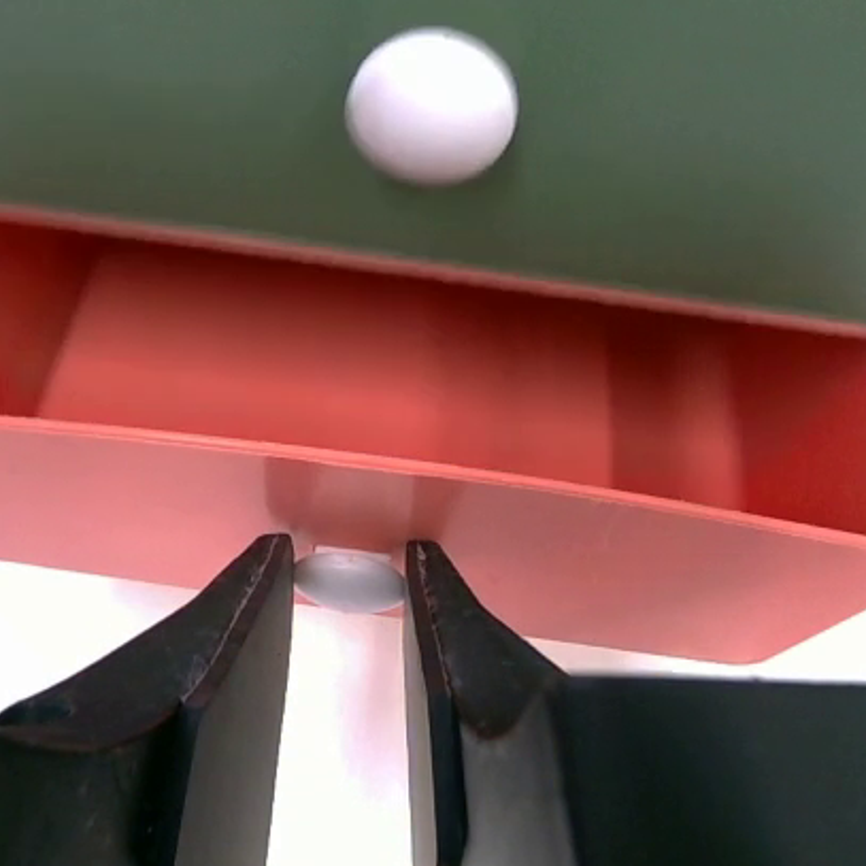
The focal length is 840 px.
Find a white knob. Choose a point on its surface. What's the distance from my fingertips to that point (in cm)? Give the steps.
Where the fingertips would meet: pixel (343, 559), depth ≈ 14.9 cm
White knob: pixel (433, 101), depth ≈ 10.8 cm
Ahead = object depth - fingertip depth = 10.8 - 14.9 = -4.1 cm
Right of the fingertips ≈ 1.3 cm
Down from the fingertips ≈ -6.4 cm
Total distance = √(ahead² + right² + down²) = √((-4.1)² + 1.3² + (-6.4)²) = 7.7 cm
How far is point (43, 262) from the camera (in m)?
0.20
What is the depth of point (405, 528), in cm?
14.3
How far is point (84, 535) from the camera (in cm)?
16.3
